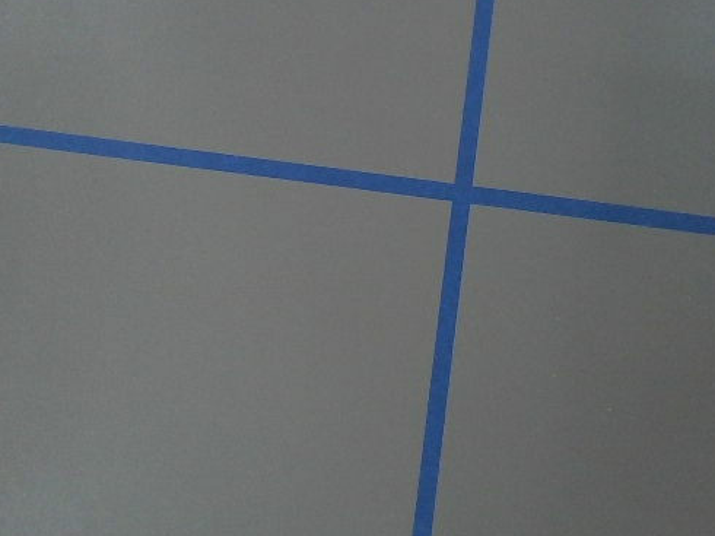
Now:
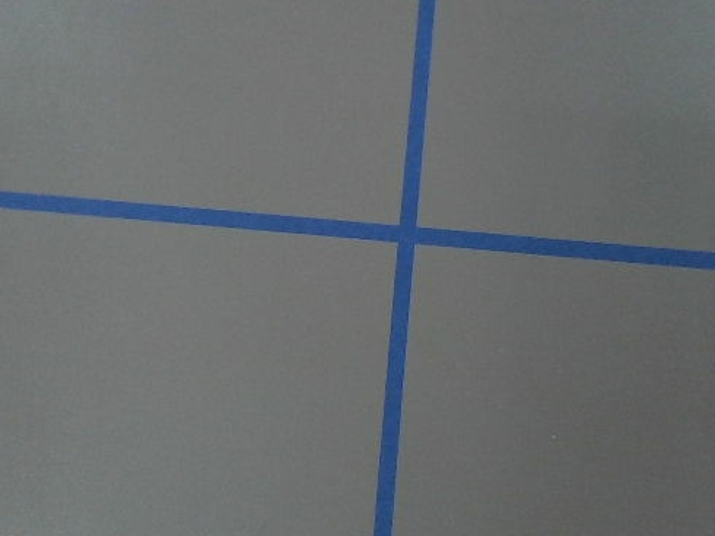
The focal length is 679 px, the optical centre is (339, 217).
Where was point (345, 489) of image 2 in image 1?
[387, 455]
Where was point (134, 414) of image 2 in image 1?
[170, 367]
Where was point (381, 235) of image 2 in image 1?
[435, 193]
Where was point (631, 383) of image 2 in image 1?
[690, 358]
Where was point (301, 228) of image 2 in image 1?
[351, 182]
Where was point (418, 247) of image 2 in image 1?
[473, 207]
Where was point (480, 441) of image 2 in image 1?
[530, 412]
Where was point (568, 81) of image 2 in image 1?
[639, 38]
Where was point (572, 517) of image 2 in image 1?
[622, 494]
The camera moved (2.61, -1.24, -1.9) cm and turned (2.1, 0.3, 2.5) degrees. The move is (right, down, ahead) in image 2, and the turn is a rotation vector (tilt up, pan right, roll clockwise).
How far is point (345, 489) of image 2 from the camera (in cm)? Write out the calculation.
Same point in image 1: (387, 455)
Lens distortion: small
Without the rotation = (387, 455) rotated by (-2.1, -0.3, -2.5) degrees = (395, 481)
Parallax in x = 395 - 345 = 50 px
Pixels from centre = 395 - 339 = 56 px
Depth = (focal length × move right - pixels from centre × move ahead) / parallax = (679 × 2.61 - 56 × (-1.9)) / 50 = (1772.19 - (-106.4)) / 50 = 1878.59 / 50 = 37.6 cm
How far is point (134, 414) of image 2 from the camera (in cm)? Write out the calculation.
Same point in image 1: (170, 367)
Lens distortion: small
Without the rotation = (170, 367) rotated by (-2.1, -0.3, -2.5) degrees = (172, 401)
Parallax in x = 172 - 134 = 38 px
Pixels from centre = 172 - 339 = -167 px
Depth = (focal length × move right - pixels from centre × move ahead) / parallax = (679 × 2.61 - (-167) × (-1.9)) / 38 = (1772.19 - 317.3) / 38 = 1454.89 / 38 = 38.3 cm
